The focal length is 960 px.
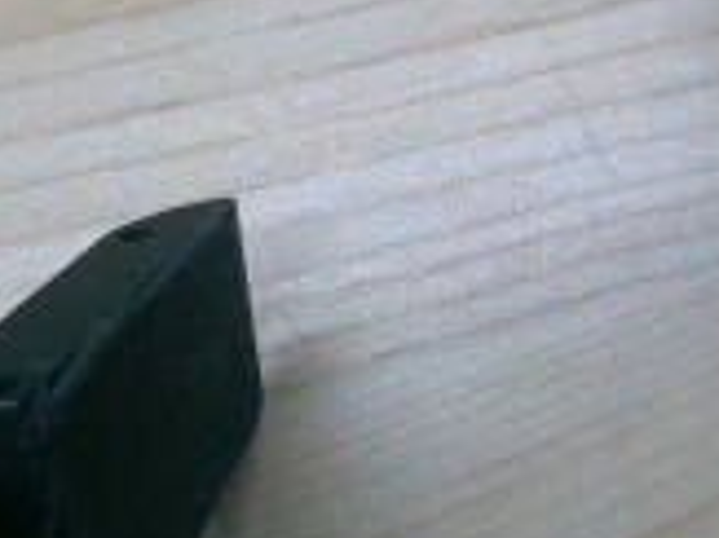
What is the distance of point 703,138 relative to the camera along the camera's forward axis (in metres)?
0.109

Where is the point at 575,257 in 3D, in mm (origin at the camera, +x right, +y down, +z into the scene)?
(24, -1, 105)

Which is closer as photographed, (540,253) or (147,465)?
(147,465)

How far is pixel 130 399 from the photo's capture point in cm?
7.6

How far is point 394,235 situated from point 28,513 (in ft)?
0.174

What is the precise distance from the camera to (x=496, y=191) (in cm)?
11.1

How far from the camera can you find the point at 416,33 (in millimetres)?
122

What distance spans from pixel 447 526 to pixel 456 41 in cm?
6.0

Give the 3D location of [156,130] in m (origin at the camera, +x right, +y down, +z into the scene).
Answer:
(-0.023, -0.017, 0.122)

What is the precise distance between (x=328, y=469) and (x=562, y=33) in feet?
0.199

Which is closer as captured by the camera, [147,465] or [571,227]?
[147,465]

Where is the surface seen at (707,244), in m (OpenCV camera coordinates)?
(0.039, -0.003, 0.103)

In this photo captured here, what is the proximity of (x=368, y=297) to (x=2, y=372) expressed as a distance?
1.76 inches

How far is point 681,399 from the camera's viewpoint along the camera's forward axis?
0.315 feet

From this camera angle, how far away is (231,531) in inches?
3.92

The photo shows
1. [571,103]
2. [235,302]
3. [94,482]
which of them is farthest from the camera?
[571,103]

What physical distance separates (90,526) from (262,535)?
0.099ft

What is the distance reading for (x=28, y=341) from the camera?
74 mm

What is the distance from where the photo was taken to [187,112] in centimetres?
12.3

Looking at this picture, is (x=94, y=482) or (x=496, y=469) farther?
(x=496, y=469)

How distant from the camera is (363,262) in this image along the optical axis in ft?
0.361

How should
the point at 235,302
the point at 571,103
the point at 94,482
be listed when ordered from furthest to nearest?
1. the point at 571,103
2. the point at 235,302
3. the point at 94,482

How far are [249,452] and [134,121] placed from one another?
1.75 inches
